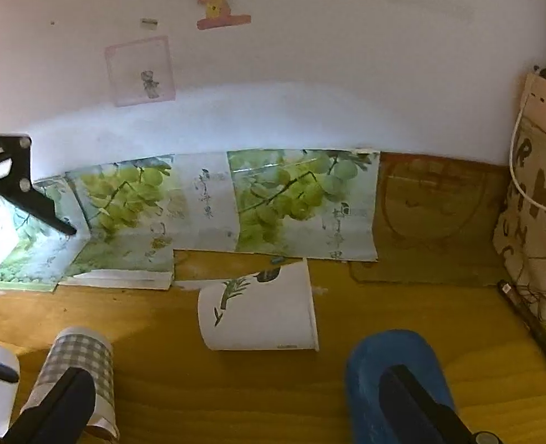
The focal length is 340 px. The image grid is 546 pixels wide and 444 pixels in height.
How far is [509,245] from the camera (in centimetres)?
32.2

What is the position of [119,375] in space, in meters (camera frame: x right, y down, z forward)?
(-0.128, 0.126, 0.245)

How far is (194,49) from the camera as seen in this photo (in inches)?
11.52

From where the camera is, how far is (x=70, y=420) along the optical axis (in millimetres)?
75

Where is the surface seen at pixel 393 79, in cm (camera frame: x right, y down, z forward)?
(11.6, -13.8, 29.4)

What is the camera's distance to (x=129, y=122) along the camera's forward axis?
337 mm

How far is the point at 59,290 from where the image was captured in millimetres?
337

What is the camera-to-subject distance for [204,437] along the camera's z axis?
0.660 feet

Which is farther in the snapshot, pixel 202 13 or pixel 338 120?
pixel 338 120

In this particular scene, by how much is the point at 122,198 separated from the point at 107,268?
8.9 cm

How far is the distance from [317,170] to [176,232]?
0.614ft

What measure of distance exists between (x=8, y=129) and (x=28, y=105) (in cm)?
5.5

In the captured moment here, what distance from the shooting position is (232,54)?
0.968 feet

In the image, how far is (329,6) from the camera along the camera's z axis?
26.2 centimetres

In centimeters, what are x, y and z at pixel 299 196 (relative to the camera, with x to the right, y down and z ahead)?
(2.9, -2.8, 37.5)

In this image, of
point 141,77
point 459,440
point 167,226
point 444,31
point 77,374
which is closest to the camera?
point 459,440

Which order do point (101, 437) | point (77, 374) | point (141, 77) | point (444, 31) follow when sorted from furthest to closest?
point (141, 77) > point (444, 31) > point (101, 437) > point (77, 374)

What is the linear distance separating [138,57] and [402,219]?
331 millimetres

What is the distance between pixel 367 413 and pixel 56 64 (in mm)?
432

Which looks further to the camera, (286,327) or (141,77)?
(141,77)

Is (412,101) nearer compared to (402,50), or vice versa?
(402,50)

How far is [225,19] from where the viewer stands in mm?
276

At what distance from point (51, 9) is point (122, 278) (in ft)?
1.05
